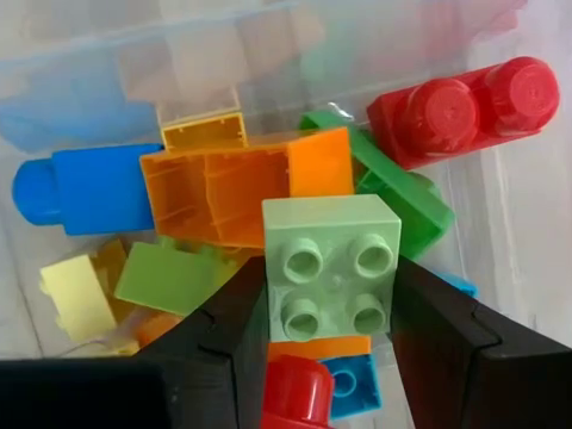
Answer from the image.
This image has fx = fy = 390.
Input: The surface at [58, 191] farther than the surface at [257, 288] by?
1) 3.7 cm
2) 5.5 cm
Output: 2) 5.5 cm
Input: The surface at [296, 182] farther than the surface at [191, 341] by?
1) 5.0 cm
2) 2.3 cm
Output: 1) 5.0 cm
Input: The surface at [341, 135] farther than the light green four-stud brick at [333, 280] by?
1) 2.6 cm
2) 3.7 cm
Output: 1) 2.6 cm
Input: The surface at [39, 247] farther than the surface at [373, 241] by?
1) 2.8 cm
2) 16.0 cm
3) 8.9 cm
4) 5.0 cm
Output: 3) 8.9 cm
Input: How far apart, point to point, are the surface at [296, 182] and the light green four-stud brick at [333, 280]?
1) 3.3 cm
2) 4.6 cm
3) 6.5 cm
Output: 1) 3.3 cm
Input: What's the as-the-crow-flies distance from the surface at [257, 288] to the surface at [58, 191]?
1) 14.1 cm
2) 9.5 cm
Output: 2) 9.5 cm
